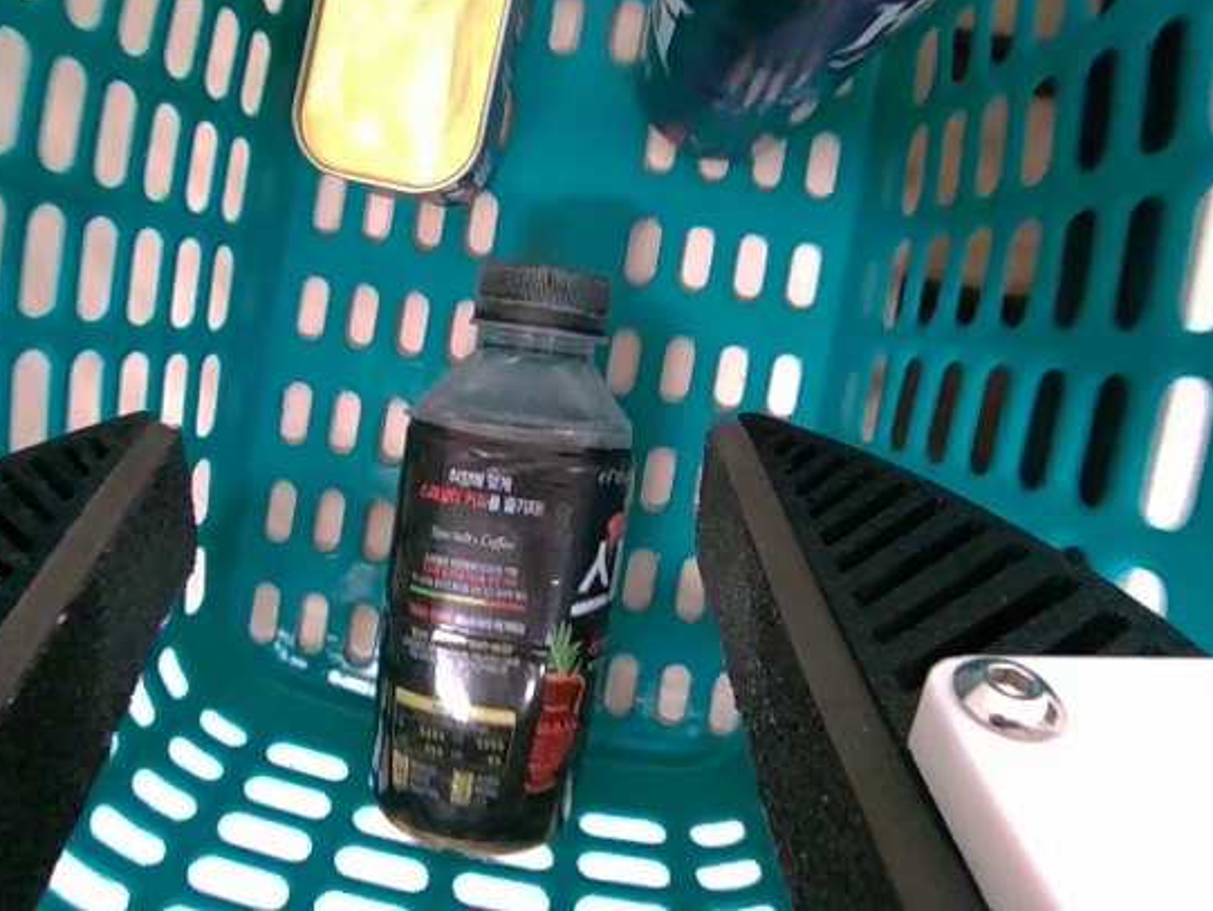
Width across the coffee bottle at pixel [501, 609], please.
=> 6.1 centimeters
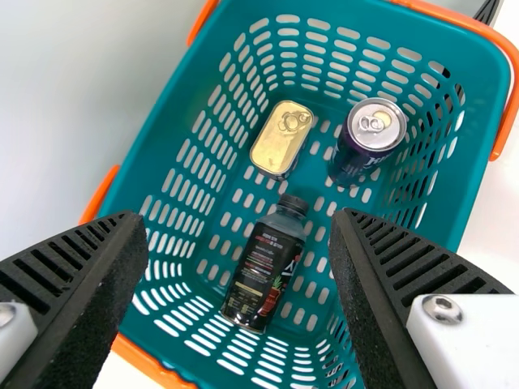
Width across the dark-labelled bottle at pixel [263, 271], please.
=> 6.1 centimeters
